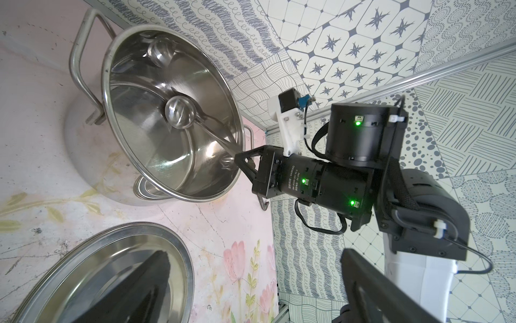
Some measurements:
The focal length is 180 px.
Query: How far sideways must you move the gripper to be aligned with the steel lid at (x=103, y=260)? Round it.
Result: left by 9 inches
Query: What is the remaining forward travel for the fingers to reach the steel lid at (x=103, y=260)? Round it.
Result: roughly 5 inches
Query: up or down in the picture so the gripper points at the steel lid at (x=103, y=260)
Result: down
